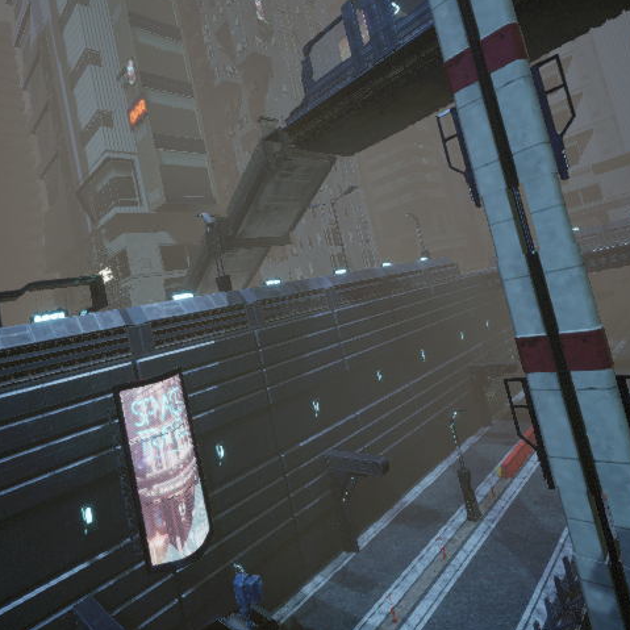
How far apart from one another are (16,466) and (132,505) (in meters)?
4.29

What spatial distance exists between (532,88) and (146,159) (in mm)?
33928

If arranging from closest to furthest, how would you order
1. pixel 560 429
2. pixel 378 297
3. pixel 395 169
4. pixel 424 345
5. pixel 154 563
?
pixel 560 429, pixel 154 563, pixel 378 297, pixel 424 345, pixel 395 169

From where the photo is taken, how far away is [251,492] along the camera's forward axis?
761 inches

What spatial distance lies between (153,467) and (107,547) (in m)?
2.82

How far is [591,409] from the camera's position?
12.5m

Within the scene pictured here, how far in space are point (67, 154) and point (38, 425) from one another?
39.0m

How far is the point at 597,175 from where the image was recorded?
66080 mm

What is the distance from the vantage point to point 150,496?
52.7 feet

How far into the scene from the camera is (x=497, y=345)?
135ft

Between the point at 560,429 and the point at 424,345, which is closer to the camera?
the point at 560,429

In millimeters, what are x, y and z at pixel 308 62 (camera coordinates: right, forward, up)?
(-331, 18235, 11545)

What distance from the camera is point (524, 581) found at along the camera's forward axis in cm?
1836

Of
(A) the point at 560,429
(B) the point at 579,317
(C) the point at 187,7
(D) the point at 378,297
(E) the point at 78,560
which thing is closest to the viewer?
(B) the point at 579,317

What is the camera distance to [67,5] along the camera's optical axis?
3685 centimetres

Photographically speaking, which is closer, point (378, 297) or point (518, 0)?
point (518, 0)

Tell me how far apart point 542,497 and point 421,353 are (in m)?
10.9

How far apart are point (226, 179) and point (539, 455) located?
172ft

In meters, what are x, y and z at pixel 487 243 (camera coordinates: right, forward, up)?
(29.83, 74.88, 12.73)

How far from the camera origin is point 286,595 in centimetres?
1998

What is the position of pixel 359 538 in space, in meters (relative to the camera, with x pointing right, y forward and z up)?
(2.24, 23.57, -11.65)

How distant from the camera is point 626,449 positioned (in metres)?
12.3

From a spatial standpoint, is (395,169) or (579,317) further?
(395,169)
